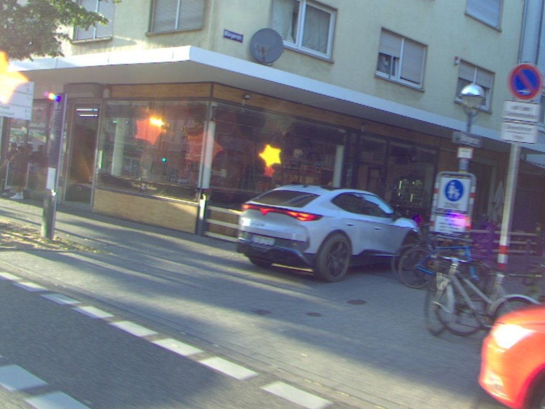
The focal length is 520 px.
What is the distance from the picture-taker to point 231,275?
9023mm

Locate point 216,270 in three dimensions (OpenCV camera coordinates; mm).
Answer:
(-963, 1116, 9399)

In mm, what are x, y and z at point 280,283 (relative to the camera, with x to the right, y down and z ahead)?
(148, 1247, 8679)

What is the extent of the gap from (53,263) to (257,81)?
581 centimetres

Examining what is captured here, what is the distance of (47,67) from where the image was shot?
1453 cm

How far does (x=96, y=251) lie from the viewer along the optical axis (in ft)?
34.3

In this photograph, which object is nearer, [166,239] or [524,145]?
[524,145]

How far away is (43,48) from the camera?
1012cm

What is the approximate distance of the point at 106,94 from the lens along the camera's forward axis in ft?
51.7

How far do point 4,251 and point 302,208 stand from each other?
514 centimetres

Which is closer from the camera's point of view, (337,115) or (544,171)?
(337,115)

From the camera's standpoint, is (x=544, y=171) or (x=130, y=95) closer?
(x=130, y=95)

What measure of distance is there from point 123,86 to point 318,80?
217 inches

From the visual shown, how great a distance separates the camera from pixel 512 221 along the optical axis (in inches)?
842

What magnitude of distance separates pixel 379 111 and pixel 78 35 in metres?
10.0

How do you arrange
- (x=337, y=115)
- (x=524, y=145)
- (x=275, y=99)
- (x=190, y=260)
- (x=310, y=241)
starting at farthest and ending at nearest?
(x=337, y=115)
(x=275, y=99)
(x=190, y=260)
(x=310, y=241)
(x=524, y=145)

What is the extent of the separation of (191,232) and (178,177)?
14.8 feet

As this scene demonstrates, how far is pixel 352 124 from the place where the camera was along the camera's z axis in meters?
15.4

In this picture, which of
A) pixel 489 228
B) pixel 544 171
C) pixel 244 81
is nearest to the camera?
pixel 244 81

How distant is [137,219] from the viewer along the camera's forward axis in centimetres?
1464

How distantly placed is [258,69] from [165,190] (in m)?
4.27

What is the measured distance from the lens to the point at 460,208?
8.85m

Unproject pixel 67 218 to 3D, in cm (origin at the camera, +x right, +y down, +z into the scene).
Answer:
(-537, 35, 1471)
